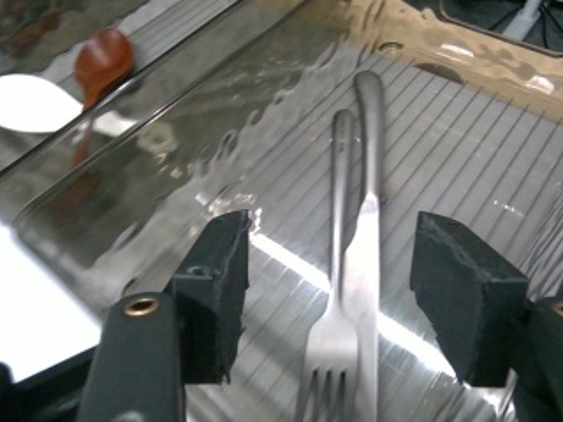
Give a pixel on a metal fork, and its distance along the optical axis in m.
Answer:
(335, 298), 0.183 m

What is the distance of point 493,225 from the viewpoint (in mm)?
195

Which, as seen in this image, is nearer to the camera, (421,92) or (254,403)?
(254,403)

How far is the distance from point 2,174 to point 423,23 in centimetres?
25.6

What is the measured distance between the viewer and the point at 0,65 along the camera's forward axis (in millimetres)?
277

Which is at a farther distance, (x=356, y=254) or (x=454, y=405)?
(x=356, y=254)

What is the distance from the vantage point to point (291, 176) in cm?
22.4

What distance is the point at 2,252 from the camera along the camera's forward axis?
0.712ft

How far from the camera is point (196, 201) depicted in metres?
0.224

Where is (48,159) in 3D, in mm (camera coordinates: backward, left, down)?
(-154, 93, -21)

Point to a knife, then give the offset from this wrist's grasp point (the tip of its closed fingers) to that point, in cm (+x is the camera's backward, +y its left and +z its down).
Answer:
(368, 132), offset (-12.1, -4.1, -5.5)

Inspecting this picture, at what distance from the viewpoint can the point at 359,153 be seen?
0.231 metres

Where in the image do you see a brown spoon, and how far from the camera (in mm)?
(104, 55), 277 mm

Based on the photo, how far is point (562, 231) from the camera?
139mm

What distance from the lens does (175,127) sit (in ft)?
0.653

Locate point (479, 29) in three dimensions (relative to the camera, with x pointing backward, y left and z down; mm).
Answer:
(-235, -124, -115)

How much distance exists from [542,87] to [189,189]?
8.79 inches

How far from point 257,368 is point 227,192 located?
0.098m

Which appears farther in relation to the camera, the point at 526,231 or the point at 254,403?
the point at 526,231

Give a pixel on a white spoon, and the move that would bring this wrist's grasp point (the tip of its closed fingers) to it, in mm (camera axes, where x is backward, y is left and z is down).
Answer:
(23,102), offset (-146, 184, -79)

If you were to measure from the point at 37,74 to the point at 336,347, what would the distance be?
0.291 m
